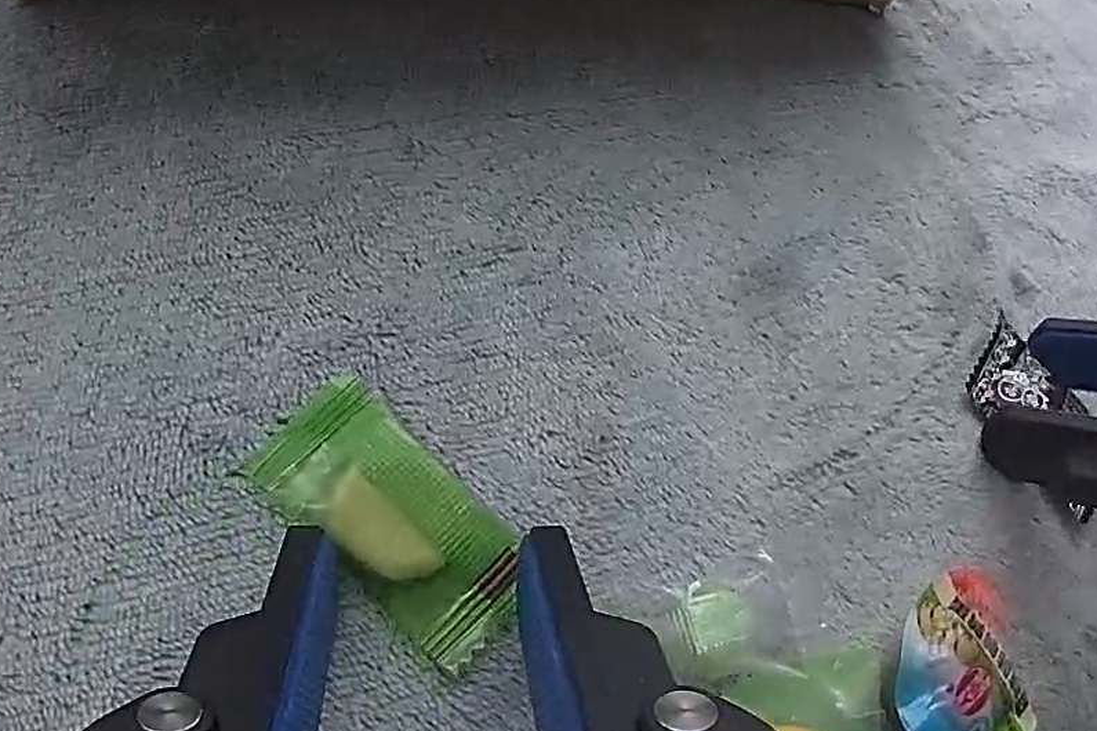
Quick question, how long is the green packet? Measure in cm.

I make the green packet about 4.7 cm.

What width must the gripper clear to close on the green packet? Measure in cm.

2.2 cm or so.

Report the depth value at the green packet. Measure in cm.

I'd say 12.9 cm.

